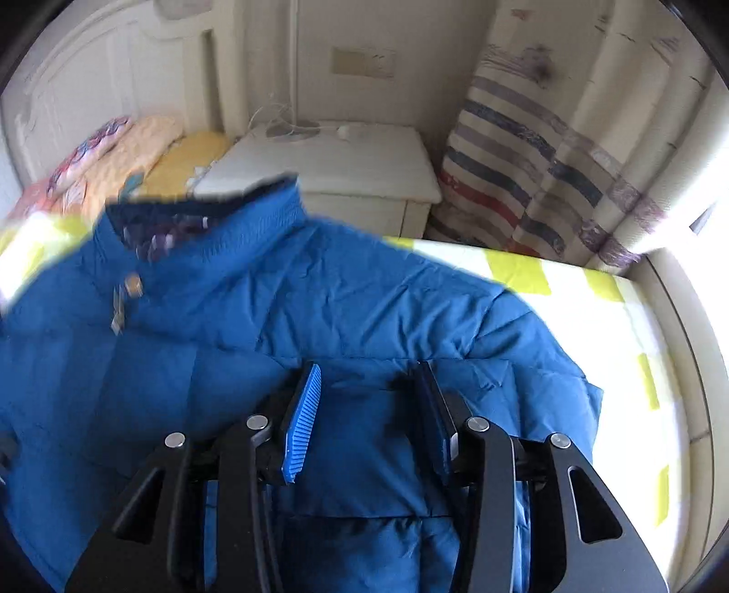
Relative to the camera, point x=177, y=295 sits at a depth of 5.0 inches.
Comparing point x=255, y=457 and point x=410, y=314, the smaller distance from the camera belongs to point x=255, y=457.
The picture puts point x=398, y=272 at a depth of 6.0 inches.
